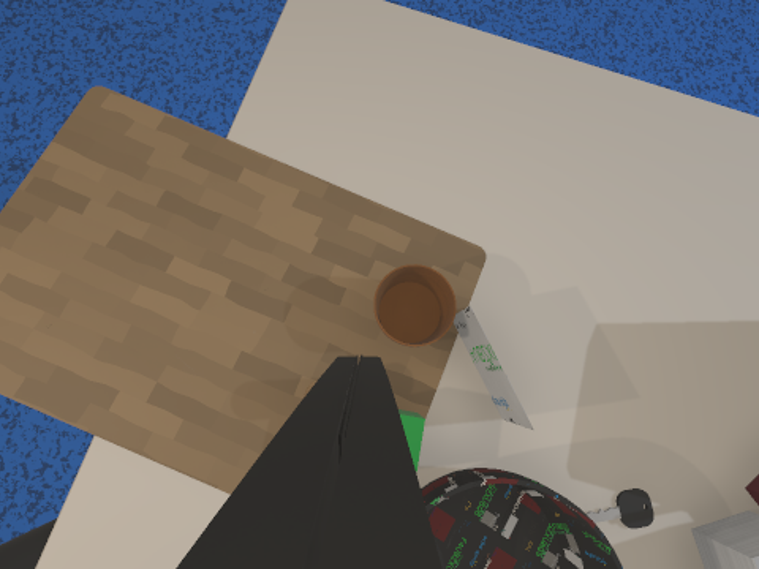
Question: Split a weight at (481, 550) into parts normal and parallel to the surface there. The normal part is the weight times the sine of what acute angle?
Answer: 90°

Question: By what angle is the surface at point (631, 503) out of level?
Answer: 0°

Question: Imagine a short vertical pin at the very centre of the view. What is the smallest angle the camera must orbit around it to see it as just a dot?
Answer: 13°

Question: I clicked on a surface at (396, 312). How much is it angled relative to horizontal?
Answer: 0°

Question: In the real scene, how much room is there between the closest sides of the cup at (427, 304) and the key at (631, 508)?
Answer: 18.1 cm

